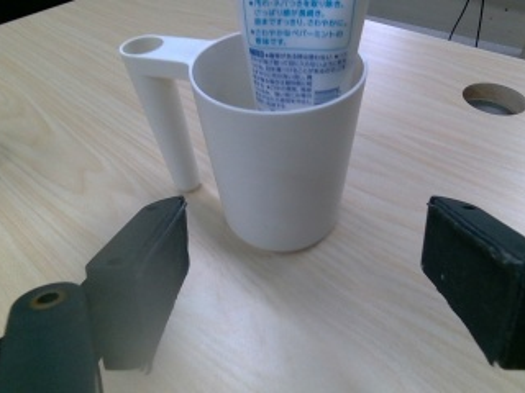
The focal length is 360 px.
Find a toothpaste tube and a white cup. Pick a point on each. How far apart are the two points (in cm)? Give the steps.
Toothpaste tube: pixel (301, 49), depth ≈ 13.5 cm
White cup: pixel (276, 154), depth ≈ 14.4 cm
Difference across the image ≈ 4.0 cm
Depth difference = 14.4 − 13.5 = 0.9 cm
Distance = √(difference across the image² + depth difference²) = √(4.0² + 0.9²) = 4.1 cm
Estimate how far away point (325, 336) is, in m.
0.170
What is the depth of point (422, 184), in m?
0.236
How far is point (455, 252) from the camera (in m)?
0.084
